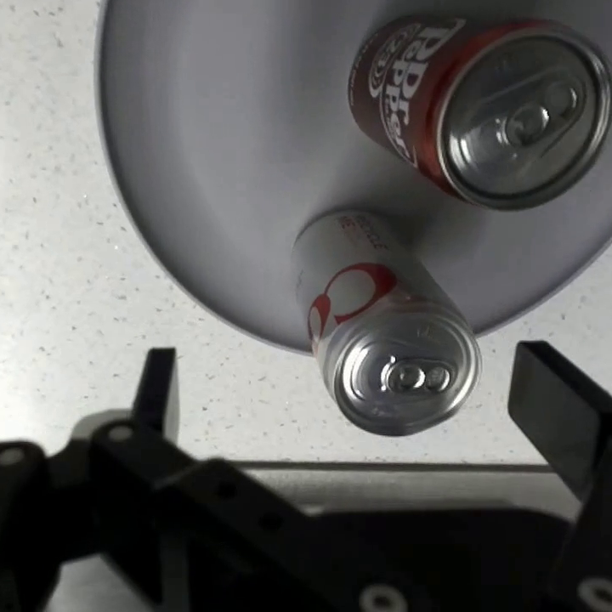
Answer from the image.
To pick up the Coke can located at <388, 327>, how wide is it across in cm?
5.3 cm.

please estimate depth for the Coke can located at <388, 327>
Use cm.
21.5 cm.

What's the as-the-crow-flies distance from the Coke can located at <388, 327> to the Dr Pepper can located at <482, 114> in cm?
7.4 cm.

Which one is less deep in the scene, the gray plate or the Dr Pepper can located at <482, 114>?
The Dr Pepper can.

